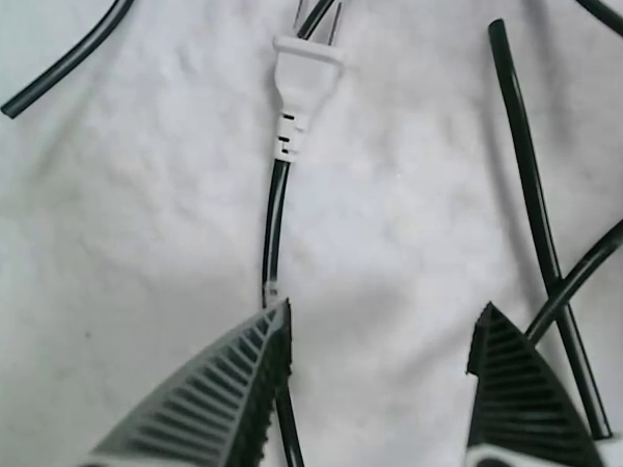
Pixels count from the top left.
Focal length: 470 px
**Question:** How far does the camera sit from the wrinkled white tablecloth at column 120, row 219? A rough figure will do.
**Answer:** From where the picture was taken, the wrinkled white tablecloth at column 120, row 219 is about 0.17 metres away.

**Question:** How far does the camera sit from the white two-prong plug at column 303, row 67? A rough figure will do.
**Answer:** From where the picture was taken, the white two-prong plug at column 303, row 67 is about 0.15 metres away.

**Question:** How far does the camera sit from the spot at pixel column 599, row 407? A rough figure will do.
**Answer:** From where the picture was taken, the spot at pixel column 599, row 407 is about 0.13 metres away.

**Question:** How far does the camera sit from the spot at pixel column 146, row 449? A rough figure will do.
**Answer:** From where the picture was taken, the spot at pixel column 146, row 449 is about 0.08 metres away.

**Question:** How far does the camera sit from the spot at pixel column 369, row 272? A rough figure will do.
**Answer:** From where the picture was taken, the spot at pixel column 369, row 272 is about 0.15 metres away.

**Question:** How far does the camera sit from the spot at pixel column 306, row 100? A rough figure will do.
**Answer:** From where the picture was taken, the spot at pixel column 306, row 100 is about 0.15 metres away.

